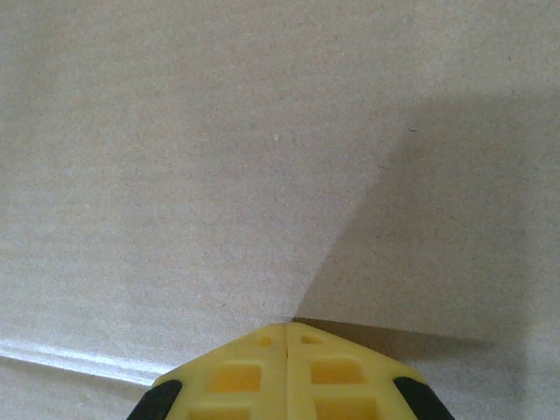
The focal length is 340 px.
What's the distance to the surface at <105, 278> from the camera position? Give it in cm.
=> 11.5
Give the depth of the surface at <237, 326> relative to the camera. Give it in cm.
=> 10.0
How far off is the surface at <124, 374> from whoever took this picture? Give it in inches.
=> 4.5
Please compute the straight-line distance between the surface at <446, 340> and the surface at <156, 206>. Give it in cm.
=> 8.9
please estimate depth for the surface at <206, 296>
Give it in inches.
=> 4.0
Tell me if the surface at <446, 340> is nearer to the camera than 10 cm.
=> Yep.
